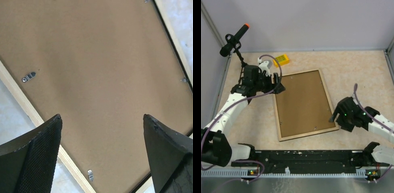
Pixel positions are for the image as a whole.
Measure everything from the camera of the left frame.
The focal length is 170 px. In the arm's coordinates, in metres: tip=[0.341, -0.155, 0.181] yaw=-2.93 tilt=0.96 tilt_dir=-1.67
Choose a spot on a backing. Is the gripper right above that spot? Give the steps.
Backing: pixel (90, 60)
Going straight down, the gripper lands at: (65, 110)
Gap right in the picture ~ 0.045 m
Gap up in the picture ~ 0.090 m
Picture right, in the arm's axes = (cos(yaw), sin(yaw)) = (cos(-2.93), sin(-2.93)) = (-0.978, -0.210)
Picture up, in the arm's axes = (-sin(yaw), cos(yaw)) = (0.210, -0.978)
Move = gap right * picture right + gap up * picture up = 0.045 * (-0.978, -0.210) + 0.090 * (0.210, -0.978) = (-0.025, -0.097) m
Target = tip + move = (0.341, -0.155) + (-0.025, -0.097) = (0.316, -0.252) m
Distance to move = sqrt((-0.025)**2 + (-0.097)**2) = 0.100 m
Lined up (within 0.02 m)? 0.100 >= 0.02, so no
